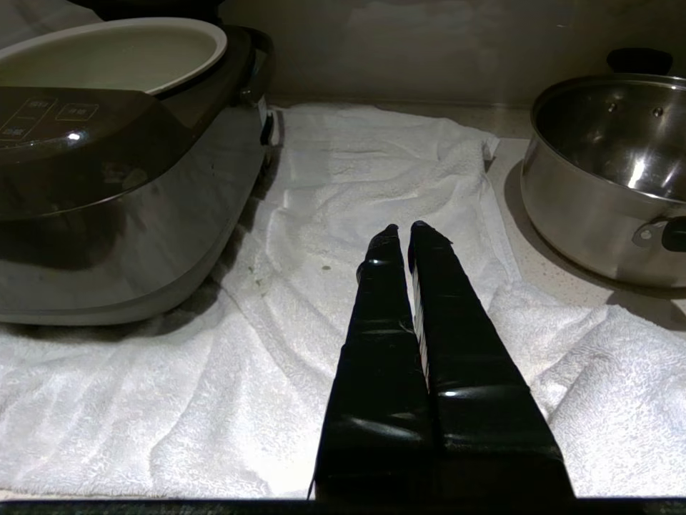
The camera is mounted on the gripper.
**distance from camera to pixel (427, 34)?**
Depth: 62 cm.

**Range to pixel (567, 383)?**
It's about 32 cm away.

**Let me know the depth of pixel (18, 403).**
Its depth is about 37 cm.

